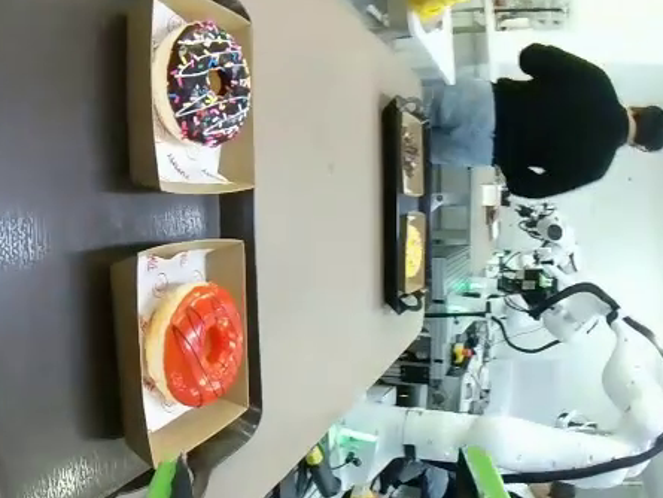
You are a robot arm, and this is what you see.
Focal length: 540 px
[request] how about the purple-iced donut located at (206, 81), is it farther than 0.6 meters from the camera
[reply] Nope
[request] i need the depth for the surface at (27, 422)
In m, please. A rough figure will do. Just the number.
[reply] 0.27
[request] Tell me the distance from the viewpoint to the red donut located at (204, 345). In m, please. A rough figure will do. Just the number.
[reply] 0.38
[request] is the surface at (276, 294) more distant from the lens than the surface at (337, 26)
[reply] Nope
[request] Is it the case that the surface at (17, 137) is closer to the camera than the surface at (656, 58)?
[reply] Yep
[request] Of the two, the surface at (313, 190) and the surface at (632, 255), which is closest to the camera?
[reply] surface at (313, 190)
